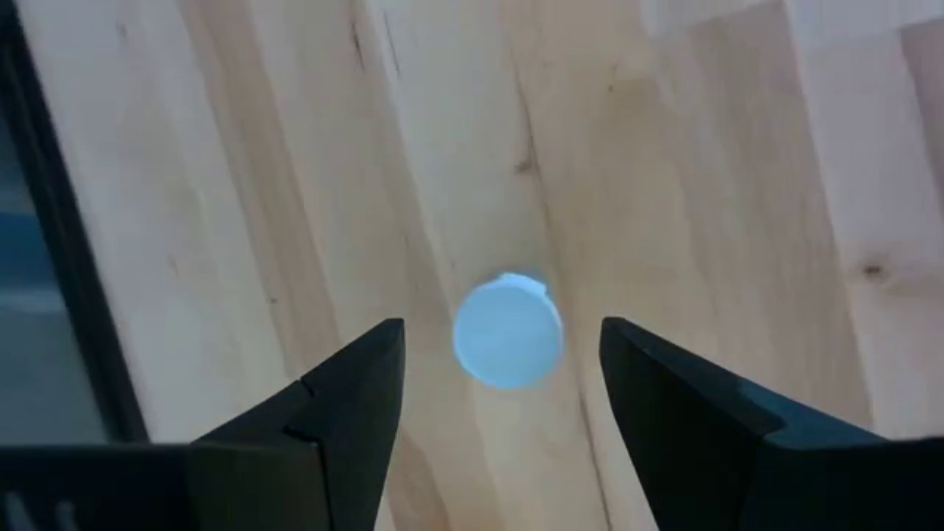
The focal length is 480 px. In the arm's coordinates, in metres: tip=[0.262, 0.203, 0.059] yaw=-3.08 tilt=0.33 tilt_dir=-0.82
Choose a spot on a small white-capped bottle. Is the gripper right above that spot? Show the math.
Small white-capped bottle: pixel (506, 331)
Spot straight below the gripper: (519, 338)
Gap right in the picture: about -0.004 m
Gap up in the picture: about 0.002 m
Picture right, in the arm's axes = (cos(yaw), sin(yaw)) = (cos(-3.08), sin(-3.08)) = (-0.998, -0.062)
Picture up, in the arm's axes = (-sin(yaw), cos(yaw)) = (0.062, -0.998)
Move = gap right * picture right + gap up * picture up = -0.004 * (-0.998, -0.062) + 0.002 * (0.062, -0.998) = (0.004, -0.002) m
Goal = tip + move = (0.262, 0.203) + (0.004, -0.002) = (0.266, 0.201) m
Distance to move = sqrt(0.004^2 + (-0.002)^2) = 0.004 m
Lined up (within 0.02 m)? 0.004 < 0.02, so yes
